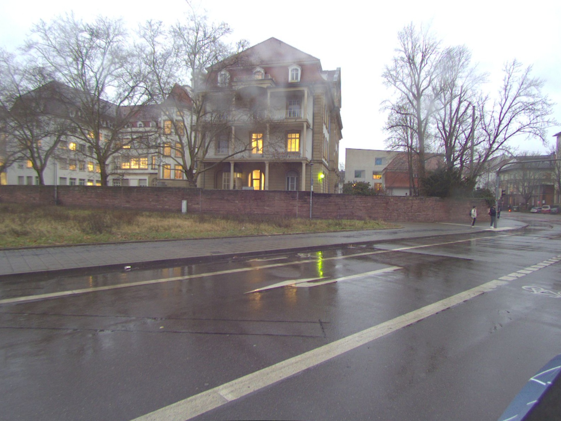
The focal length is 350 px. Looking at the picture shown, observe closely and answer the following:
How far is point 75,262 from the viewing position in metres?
7.69

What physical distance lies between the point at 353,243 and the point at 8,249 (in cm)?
1131

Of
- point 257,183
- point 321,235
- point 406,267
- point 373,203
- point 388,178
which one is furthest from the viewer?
point 388,178

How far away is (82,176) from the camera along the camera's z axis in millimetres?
67129

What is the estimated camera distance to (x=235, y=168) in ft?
140

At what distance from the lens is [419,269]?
28.6 feet

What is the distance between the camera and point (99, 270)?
7592 millimetres

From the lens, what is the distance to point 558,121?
30.8 meters

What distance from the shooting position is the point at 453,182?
3234 centimetres

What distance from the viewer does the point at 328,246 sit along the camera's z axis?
518 inches

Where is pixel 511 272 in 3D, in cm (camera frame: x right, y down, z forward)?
(568, 145, 889)

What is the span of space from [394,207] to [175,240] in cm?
2408

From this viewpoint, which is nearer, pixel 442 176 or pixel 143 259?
pixel 143 259

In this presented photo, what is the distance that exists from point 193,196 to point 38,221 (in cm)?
1944

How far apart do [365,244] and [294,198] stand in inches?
653

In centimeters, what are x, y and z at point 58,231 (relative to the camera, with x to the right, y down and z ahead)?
(-733, 66, 1115)

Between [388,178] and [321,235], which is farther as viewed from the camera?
[388,178]

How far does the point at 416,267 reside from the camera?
8.90m

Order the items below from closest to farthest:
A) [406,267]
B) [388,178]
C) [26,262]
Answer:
1. [26,262]
2. [406,267]
3. [388,178]

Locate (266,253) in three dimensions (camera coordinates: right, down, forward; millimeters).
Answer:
(-452, 1298, 10886)

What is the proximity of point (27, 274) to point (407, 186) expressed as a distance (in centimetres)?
6837

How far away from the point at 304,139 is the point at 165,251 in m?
32.5

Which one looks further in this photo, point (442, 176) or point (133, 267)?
point (442, 176)
